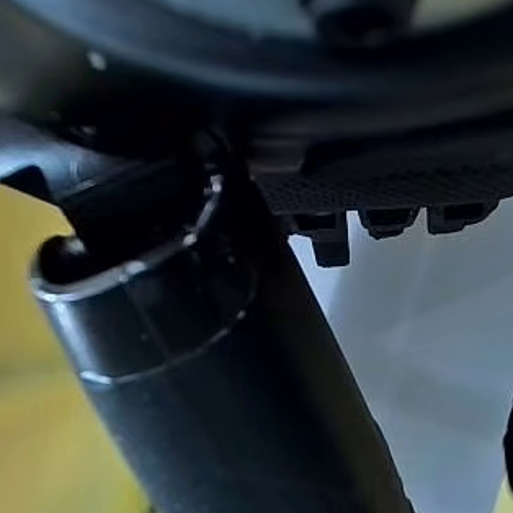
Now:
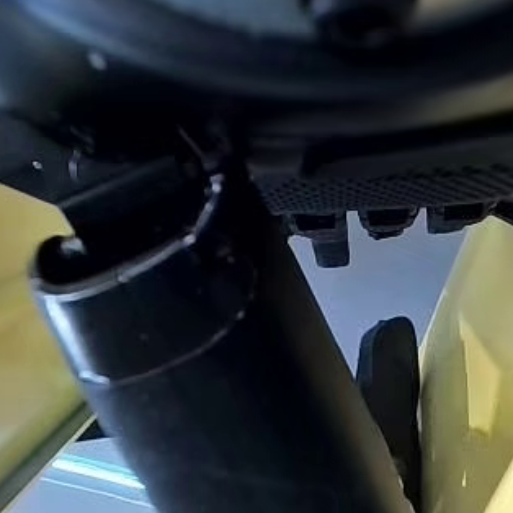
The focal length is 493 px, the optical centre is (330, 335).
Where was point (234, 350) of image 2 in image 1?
on the gripper
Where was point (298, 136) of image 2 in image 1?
on the gripper
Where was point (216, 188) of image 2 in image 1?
on the gripper
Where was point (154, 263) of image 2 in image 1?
on the gripper
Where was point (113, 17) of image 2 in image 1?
on the gripper
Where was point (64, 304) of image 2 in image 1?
on the gripper
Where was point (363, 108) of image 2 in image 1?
on the gripper
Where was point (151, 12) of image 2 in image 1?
on the gripper
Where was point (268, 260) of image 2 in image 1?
on the gripper
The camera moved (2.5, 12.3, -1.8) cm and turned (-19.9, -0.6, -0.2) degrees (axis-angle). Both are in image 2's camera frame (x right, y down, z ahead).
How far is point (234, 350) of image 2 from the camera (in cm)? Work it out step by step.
Same point in image 1: it moves with the camera, so can't triangulate
Estimated depth ≈ 6.4 cm
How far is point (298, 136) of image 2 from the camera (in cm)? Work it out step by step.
Same point in image 1: it moves with the camera, so can't triangulate
Estimated depth ≈ 5.9 cm
